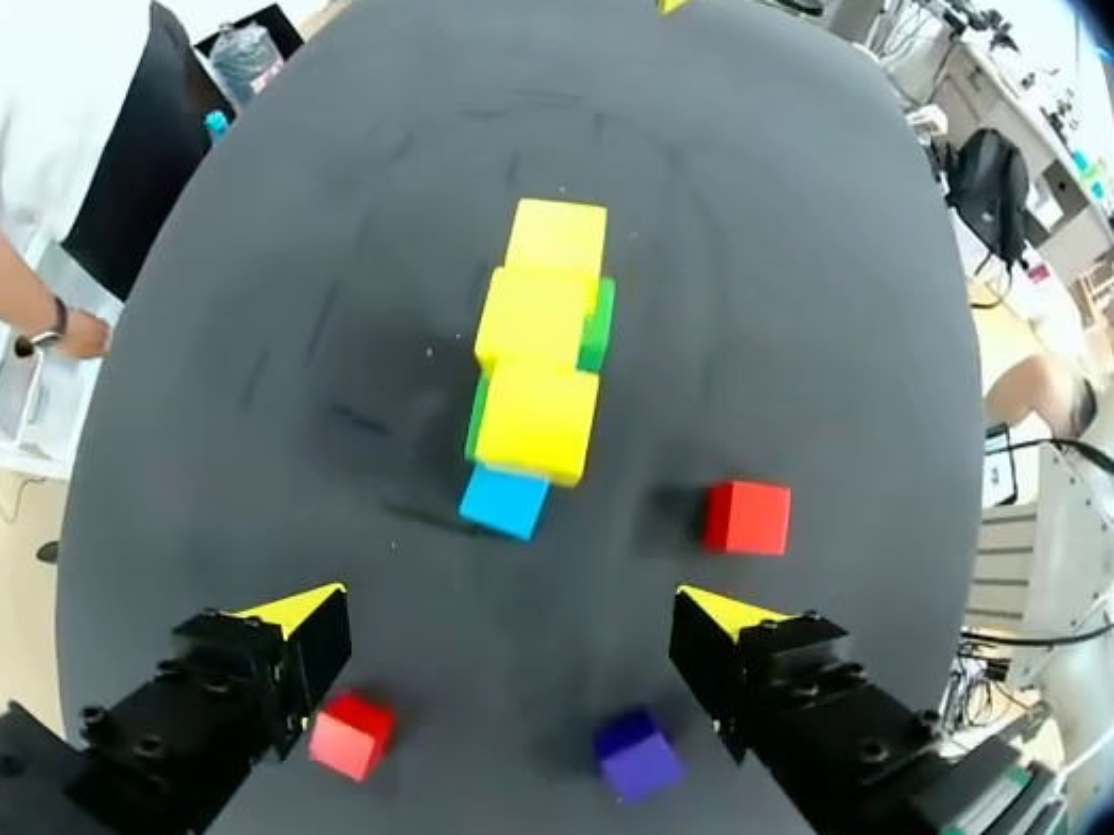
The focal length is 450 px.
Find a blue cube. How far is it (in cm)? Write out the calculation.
Pixel: (503, 503)
Opposite edges: (469, 486), (539, 511)
Apparent span = √((539 − 469)² + (511 − 486)²) = 74 px
True span ≈ 3.0 cm
Depth = focal length × true span ÷ apparent span = 450 × 3.0 ÷ 74 = 18.2 cm
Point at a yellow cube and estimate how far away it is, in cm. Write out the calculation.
Pixel: (537, 410)
Opposite edges: (526, 473), (549, 366)
Apparent span = √((549 − 526)² + (473 − 366)²) = 109 px
True span ≈ 3.1 cm
Depth = focal length × true span ÷ apparent span = 450 × 3.1 ÷ 109 = 12.8 cm
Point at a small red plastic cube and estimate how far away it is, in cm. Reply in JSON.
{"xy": [750, 514], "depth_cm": 17.0}
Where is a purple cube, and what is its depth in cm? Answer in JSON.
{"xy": [637, 759], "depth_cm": 15.0}
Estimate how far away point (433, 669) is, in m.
0.20
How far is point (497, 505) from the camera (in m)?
0.18
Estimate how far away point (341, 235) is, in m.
0.25
